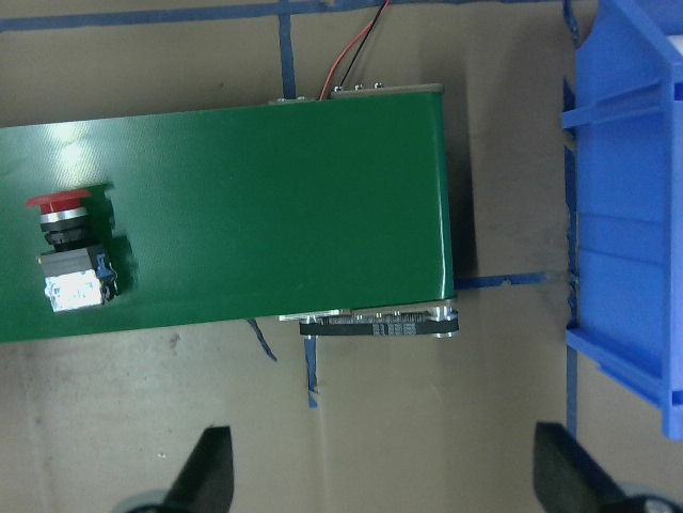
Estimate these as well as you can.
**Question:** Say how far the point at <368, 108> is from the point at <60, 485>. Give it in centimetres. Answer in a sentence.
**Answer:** The estimated distance from the point at <60, 485> to the point at <368, 108> is 42.6 centimetres.

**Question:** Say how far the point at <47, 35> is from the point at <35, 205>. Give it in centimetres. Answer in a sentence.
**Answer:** The estimated distance from the point at <35, 205> to the point at <47, 35> is 15.3 centimetres.

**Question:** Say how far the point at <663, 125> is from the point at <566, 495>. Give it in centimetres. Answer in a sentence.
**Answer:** The estimated distance from the point at <566, 495> to the point at <663, 125> is 26.7 centimetres.

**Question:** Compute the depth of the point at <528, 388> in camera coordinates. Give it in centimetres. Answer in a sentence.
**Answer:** The z-distance from the camera to the point at <528, 388> is 45.7 centimetres.

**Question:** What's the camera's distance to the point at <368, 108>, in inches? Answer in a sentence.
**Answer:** In this image, the depth of the point at <368, 108> is roughly 13.7 inches.

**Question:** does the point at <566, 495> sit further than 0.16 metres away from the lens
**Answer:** no

